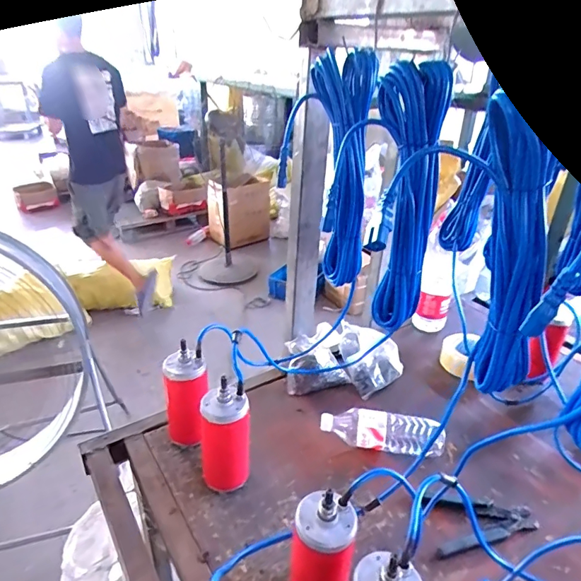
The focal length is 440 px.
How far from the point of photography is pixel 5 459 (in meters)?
1.35

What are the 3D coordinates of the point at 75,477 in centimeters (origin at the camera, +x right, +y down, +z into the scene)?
(-77.5, 67.3, 160.3)

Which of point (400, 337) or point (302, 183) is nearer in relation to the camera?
point (302, 183)

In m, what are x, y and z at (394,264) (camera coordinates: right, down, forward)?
(0.141, -0.035, 0.601)

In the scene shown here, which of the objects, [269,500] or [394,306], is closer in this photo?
[394,306]

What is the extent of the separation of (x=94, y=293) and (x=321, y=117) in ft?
7.40

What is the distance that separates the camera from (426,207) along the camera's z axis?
0.56 meters

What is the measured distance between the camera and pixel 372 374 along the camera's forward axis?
0.99 m

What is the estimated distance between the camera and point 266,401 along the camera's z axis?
959 mm

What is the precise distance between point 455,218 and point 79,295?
2.34m

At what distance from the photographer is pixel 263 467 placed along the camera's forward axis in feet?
2.68

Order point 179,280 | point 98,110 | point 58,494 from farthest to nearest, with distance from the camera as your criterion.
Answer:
point 179,280
point 98,110
point 58,494

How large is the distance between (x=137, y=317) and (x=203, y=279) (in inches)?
20.39

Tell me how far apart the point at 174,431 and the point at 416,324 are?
2.247 feet

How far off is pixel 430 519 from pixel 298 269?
0.50 metres

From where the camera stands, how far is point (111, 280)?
2.59 meters

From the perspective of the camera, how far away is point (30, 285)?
248.9 cm

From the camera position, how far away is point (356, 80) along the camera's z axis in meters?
0.61

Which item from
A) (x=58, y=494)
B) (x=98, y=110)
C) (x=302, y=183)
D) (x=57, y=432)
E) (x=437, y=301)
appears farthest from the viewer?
(x=98, y=110)

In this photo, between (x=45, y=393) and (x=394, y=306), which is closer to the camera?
(x=394, y=306)

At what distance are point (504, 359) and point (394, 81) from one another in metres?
0.35

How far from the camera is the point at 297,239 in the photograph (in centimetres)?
86.2

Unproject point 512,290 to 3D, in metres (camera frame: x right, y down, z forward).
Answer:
(0.242, 0.000, 0.486)
